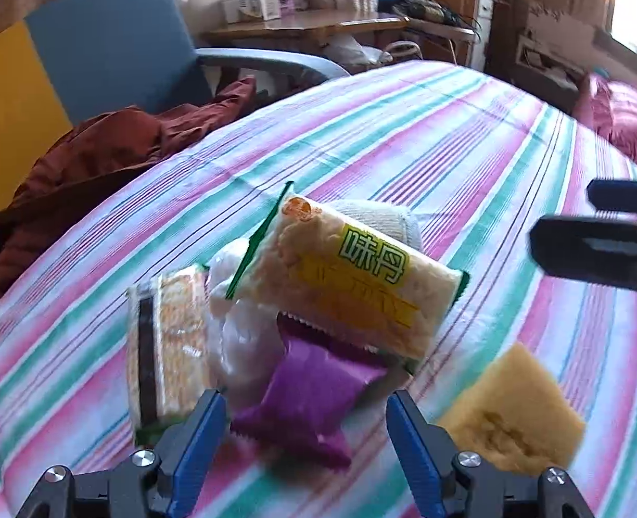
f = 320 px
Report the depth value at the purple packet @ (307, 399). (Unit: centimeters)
About 12.1 centimeters
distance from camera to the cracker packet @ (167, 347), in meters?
About 0.149 meters
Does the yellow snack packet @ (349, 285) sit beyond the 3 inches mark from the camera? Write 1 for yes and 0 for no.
1
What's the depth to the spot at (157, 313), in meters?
About 0.164 meters
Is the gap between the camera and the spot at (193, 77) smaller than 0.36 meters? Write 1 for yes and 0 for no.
0
